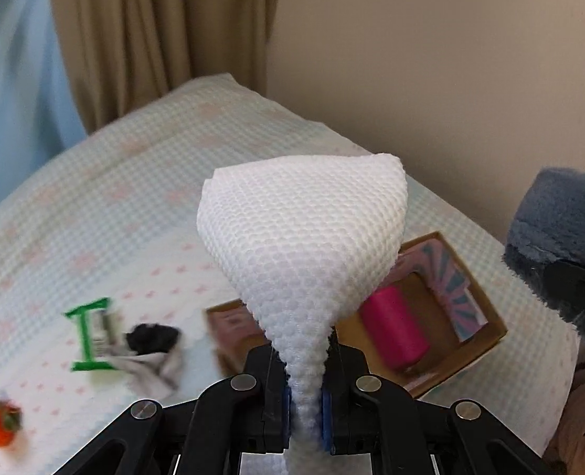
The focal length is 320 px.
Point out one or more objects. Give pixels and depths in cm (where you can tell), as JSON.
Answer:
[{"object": "green-edged packet", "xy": [93, 338], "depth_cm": 37.7}, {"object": "wall", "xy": [489, 50], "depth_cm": 43.6}, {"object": "white waffle-textured cloth", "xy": [306, 244]}, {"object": "open cardboard box", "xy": [458, 354]}, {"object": "pink roll", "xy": [395, 333], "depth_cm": 34.9}, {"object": "bed", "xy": [17, 233]}]

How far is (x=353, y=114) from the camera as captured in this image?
0.762 metres

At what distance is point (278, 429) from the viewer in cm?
6.7

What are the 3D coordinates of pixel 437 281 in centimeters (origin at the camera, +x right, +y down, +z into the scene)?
(20.2, 6.0, 41.7)

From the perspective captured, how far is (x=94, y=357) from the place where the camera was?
360mm

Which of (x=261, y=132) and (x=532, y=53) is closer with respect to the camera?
(x=532, y=53)

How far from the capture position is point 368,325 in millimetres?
391

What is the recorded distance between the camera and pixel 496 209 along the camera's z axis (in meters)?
0.618

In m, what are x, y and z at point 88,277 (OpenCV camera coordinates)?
(-0.326, 0.062, 0.439)

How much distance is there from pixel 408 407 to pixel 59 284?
21.51 inches

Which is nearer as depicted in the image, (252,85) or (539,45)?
(539,45)

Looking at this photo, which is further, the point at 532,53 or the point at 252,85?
the point at 252,85

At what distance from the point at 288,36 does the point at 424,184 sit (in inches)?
20.52

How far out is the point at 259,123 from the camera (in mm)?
703

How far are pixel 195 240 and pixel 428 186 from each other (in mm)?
545

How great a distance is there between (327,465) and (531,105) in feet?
2.099

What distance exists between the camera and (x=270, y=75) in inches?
34.15

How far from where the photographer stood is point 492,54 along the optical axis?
17.24 inches
